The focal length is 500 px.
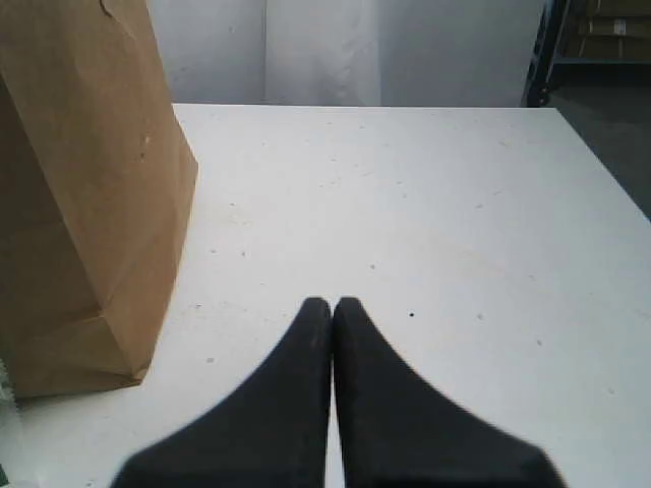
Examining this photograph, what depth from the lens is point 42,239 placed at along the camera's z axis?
0.793 feet

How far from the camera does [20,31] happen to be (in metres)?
0.204

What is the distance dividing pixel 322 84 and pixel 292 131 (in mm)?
198

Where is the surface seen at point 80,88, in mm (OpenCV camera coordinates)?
(-117, -65, 244)

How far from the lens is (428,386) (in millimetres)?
78

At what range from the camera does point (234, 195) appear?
488 mm

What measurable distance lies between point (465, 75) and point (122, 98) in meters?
0.690

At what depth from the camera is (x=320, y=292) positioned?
38.0cm

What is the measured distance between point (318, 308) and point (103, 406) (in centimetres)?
24.6

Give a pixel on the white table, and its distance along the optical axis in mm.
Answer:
(427, 225), 453 mm

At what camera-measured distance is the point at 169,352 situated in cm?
33.2

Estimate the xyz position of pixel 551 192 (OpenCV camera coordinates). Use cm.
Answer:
(22.6, -3.1, 50.2)

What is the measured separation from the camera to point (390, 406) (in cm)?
7.0

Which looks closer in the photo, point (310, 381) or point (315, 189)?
point (310, 381)

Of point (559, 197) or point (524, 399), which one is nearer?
point (524, 399)

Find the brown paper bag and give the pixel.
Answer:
[82, 194]

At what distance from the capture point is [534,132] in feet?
2.017

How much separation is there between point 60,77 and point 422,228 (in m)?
0.310

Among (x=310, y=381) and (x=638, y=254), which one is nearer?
(x=310, y=381)
